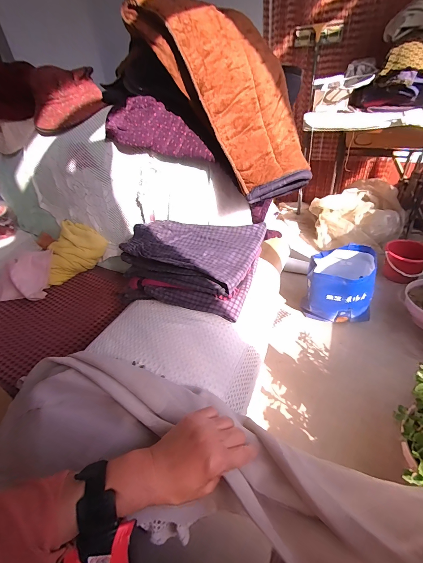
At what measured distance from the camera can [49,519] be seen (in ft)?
0.86

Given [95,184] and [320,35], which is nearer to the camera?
[95,184]

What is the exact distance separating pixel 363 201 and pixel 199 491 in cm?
207.1

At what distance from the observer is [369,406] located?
3.239 feet

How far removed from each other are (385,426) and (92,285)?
1098mm

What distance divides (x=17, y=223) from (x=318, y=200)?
1796 mm

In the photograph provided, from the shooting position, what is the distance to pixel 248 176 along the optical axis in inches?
23.43

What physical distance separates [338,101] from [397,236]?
0.90m

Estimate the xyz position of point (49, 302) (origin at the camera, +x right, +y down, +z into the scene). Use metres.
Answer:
(-0.511, 0.066, 0.864)

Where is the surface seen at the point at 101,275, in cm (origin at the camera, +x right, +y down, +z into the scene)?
(-39.4, -2.2, 98.2)

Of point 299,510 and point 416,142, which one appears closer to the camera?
point 299,510

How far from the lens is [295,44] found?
6.644 ft

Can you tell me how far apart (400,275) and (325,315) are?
1.779ft

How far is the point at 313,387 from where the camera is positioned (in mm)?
1063

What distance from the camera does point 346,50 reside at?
76.60 inches

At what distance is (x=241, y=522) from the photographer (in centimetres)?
71.7

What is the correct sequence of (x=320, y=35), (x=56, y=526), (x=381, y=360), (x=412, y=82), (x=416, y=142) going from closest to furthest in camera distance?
(x=56, y=526), (x=381, y=360), (x=412, y=82), (x=416, y=142), (x=320, y=35)

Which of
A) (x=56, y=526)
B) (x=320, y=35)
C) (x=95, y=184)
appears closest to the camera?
(x=56, y=526)

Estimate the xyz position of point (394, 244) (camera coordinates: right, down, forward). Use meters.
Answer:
(0.989, -0.203, 1.484)

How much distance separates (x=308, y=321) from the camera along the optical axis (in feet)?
4.37

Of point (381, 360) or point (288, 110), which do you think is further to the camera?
point (381, 360)

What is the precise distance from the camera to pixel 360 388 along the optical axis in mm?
1047

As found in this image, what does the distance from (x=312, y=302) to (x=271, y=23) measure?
84.27 inches
